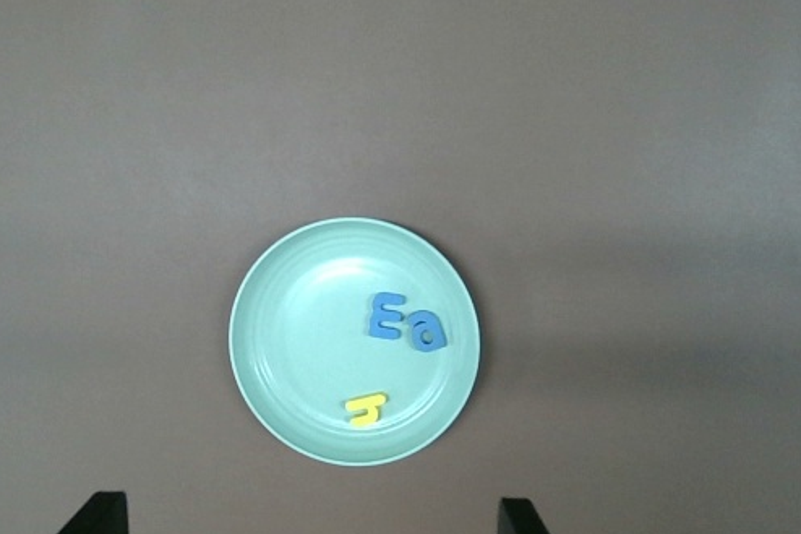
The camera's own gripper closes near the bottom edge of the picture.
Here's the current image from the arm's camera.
What is the depth gap between the gripper fingertips and the green plate located at (291, 380), along the approach direction only? A rough figure will do. Close to 362 mm.
From the jaws, how far left or right is the green plate located at (291, 380)? A rough figure will do. Looks like 43 mm to the left.
